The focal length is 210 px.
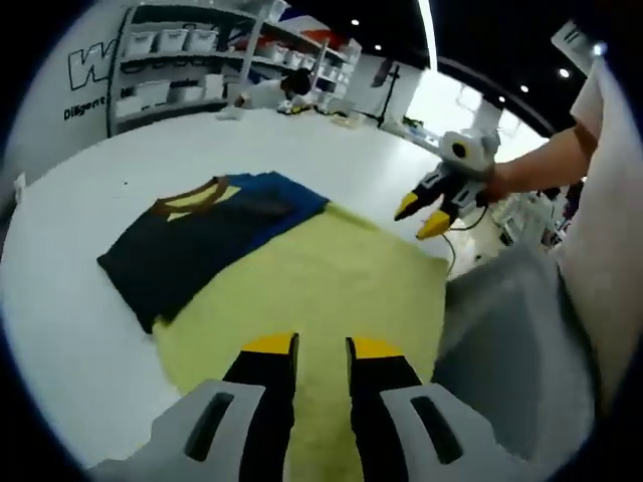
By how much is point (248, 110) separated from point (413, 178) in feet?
3.31

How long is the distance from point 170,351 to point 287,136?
747 mm

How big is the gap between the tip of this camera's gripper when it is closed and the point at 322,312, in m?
0.09

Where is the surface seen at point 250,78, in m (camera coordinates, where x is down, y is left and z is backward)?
(-2.456, 1.139, -2.398)

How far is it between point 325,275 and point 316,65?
3813 mm

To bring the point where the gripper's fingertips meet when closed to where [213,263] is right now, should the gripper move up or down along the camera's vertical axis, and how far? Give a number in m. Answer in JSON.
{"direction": "up", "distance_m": 0.024}

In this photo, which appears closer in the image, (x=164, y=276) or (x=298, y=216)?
(x=164, y=276)

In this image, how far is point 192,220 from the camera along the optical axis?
25.4 centimetres

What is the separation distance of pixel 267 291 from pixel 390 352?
159 mm

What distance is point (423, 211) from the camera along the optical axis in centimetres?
48.5

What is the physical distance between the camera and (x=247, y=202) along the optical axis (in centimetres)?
31.7

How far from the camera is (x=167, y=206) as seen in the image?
0.853 ft

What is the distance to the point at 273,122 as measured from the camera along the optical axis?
2.873 ft

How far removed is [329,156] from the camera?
24.28 inches

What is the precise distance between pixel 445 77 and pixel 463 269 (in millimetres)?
4995

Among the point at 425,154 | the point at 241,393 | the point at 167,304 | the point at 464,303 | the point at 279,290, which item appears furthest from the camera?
the point at 425,154

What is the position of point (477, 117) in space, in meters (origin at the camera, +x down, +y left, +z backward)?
(-3.026, -3.753, -3.595)

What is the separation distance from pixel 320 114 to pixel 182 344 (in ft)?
5.52

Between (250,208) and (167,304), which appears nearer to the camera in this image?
(167,304)

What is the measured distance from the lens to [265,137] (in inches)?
25.21

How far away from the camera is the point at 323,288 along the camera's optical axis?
23.7 centimetres

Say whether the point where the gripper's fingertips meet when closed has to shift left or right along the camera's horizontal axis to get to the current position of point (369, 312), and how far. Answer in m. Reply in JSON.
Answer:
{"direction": "right", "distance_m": 0.051}

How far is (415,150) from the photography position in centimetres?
135.8

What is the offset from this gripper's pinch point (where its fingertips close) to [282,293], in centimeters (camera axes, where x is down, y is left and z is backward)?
(0.6, 4.3, -9.4)

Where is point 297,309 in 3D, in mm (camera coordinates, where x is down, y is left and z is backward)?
(70, 28, -208)

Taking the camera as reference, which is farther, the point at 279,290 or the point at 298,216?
the point at 298,216

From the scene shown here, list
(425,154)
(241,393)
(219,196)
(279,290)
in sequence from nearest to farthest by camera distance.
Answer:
(241,393)
(279,290)
(219,196)
(425,154)
